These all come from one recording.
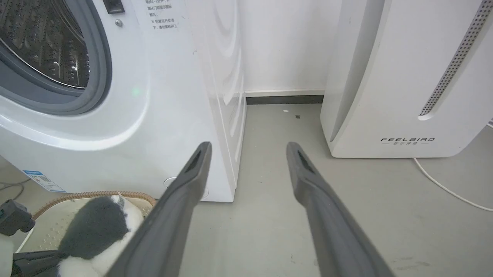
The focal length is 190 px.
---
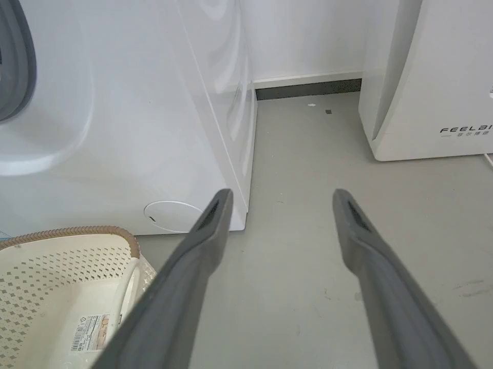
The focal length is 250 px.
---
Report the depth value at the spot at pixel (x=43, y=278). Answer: It's 50 centimetres away.
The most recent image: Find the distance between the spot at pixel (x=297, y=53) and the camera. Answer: 72 centimetres.
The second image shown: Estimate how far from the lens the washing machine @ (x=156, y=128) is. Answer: Estimated at 32 centimetres.
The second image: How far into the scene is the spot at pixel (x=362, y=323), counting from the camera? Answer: 39 centimetres.
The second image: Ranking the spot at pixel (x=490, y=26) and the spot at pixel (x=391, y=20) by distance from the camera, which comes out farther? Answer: The spot at pixel (x=391, y=20) is farther.
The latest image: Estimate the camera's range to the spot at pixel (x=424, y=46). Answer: Maybe 35 centimetres.
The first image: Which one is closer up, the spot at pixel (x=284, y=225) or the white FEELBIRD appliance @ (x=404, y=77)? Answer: Looks like the white FEELBIRD appliance @ (x=404, y=77).
